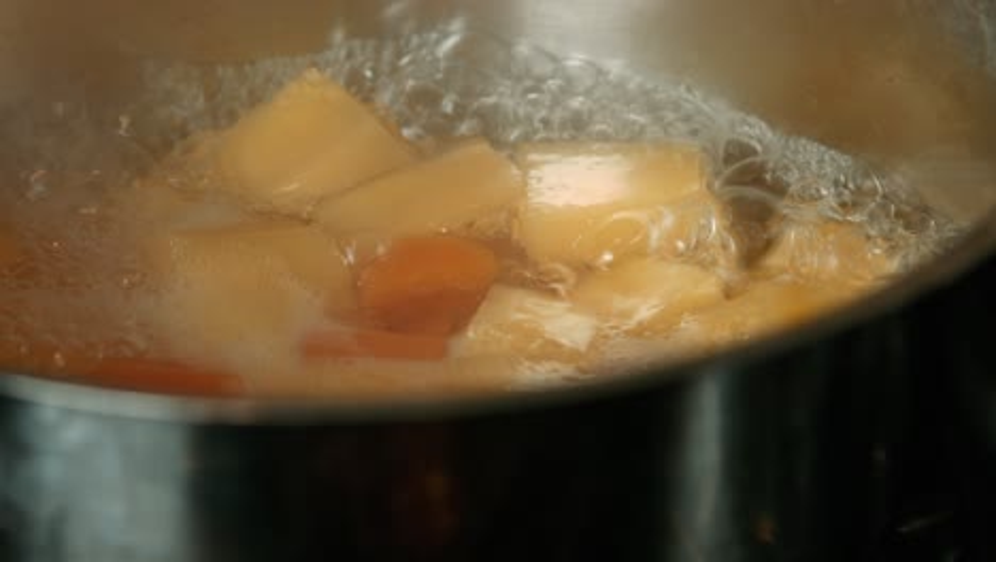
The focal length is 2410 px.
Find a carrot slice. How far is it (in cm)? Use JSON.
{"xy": [373, 345], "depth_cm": 41.2}
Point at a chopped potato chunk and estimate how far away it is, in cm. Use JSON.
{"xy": [428, 194], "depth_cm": 46.6}
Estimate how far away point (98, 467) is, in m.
0.320
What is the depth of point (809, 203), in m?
0.483
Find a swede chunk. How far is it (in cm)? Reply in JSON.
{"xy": [307, 147], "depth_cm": 48.0}
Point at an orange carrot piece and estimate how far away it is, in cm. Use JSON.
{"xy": [162, 377], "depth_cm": 38.9}
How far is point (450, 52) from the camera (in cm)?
52.9
